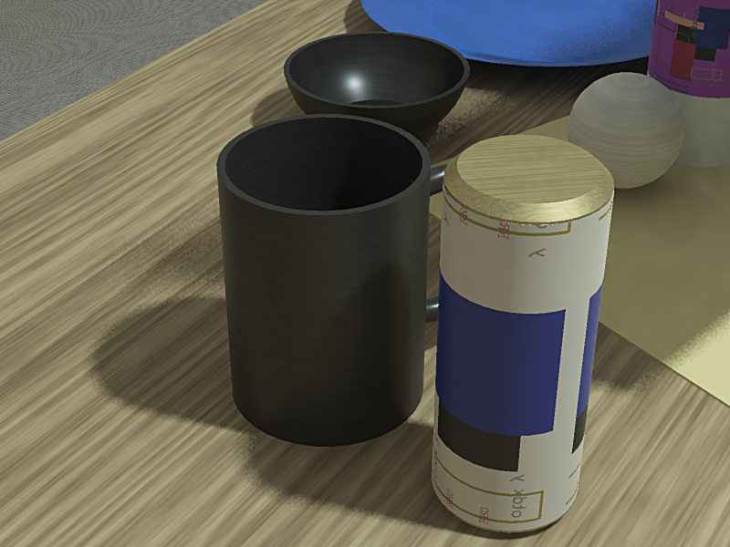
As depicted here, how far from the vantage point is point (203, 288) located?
0.585 m

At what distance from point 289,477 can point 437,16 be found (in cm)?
44.8

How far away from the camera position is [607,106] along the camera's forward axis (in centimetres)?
62.7

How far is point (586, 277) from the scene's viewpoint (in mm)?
400

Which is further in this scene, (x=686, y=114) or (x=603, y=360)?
(x=686, y=114)

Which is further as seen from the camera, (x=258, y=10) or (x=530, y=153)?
(x=258, y=10)

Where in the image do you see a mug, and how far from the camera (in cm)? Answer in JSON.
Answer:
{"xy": [327, 275], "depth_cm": 45.1}

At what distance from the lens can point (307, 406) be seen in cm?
48.4

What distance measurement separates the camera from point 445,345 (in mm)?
426

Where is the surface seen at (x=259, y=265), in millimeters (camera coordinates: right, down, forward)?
(-37, -3, 457)

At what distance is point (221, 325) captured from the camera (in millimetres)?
561

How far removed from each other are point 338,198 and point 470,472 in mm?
135

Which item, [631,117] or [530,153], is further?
[631,117]

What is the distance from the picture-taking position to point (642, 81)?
63.3 cm

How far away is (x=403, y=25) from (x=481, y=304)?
1.437ft

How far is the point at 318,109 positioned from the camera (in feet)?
2.212

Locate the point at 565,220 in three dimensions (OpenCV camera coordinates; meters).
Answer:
(0.059, -0.016, 0.382)

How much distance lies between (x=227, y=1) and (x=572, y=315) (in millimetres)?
2945

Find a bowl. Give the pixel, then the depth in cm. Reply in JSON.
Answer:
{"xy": [379, 77], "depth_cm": 74.6}
